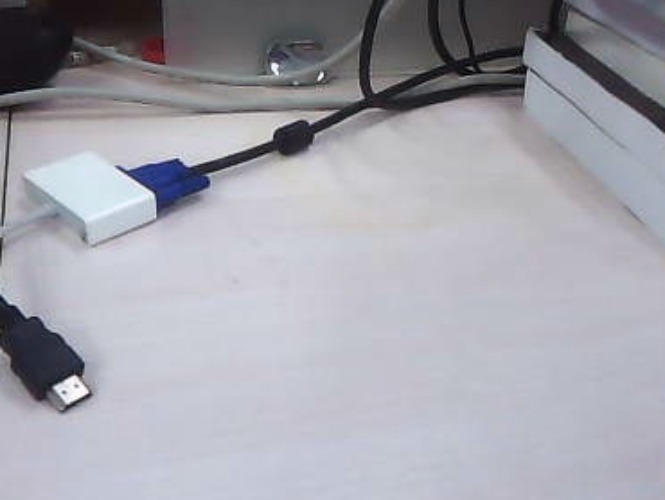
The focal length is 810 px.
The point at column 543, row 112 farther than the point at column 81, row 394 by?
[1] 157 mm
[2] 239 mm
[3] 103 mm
2
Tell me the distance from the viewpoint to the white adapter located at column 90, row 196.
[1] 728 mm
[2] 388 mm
2
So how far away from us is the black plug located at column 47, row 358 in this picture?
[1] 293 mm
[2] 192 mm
1
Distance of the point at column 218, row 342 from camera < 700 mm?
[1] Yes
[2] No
1
